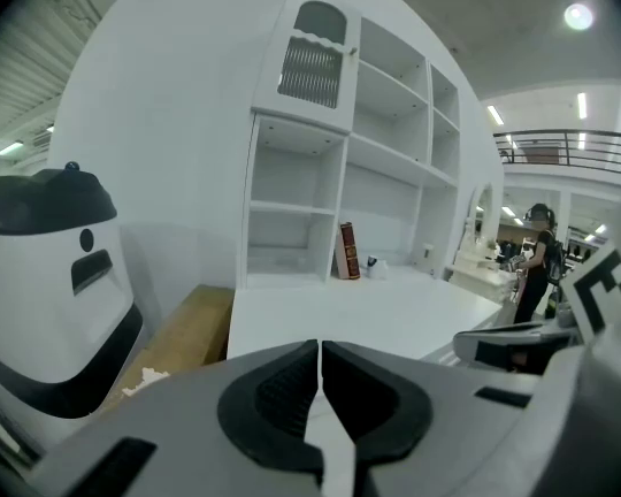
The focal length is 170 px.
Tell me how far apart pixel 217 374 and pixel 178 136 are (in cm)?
84.6

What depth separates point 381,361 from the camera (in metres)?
0.07

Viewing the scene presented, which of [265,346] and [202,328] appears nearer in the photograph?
[265,346]

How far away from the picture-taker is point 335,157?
1.807 ft

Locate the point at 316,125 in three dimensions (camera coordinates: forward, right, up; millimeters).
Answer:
(459, 16, 366)

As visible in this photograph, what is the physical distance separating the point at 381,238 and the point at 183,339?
0.97 metres

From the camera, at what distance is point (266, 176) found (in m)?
0.67

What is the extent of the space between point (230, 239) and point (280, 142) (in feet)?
1.42

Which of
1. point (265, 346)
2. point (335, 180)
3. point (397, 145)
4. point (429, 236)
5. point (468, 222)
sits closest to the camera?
point (265, 346)

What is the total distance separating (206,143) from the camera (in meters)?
0.58

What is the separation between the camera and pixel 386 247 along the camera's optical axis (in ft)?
3.15

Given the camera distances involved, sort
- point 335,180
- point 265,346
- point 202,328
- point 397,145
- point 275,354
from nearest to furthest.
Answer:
point 275,354, point 265,346, point 202,328, point 335,180, point 397,145

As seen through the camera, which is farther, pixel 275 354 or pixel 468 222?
pixel 468 222

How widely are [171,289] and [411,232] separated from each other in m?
1.33

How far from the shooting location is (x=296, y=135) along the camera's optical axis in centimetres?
51.3

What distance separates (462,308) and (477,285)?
34.52 inches

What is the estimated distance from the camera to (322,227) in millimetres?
633

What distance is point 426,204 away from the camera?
932mm

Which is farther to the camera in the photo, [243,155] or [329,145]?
[329,145]

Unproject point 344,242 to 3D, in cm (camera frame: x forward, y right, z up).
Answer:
(65.5, 13.0, 2.5)

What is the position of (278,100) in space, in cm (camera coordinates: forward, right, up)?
(39.6, -9.0, 40.8)

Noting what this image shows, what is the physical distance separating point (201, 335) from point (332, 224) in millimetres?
492

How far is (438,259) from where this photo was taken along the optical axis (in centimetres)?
84.0
